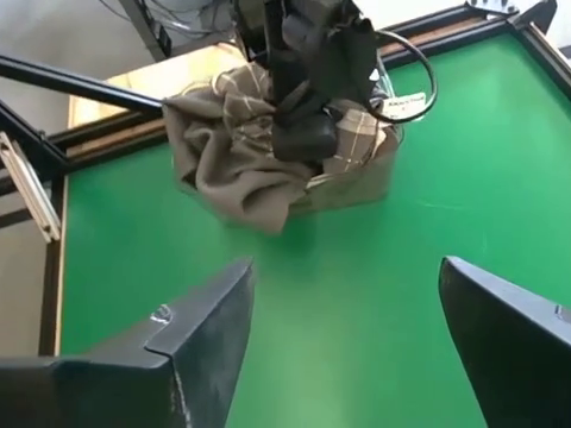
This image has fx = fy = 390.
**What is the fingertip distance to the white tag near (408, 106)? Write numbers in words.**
Thirty-one centimetres

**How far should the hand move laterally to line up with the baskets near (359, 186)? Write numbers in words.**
Four centimetres to the right

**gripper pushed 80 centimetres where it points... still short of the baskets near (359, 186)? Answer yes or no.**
No

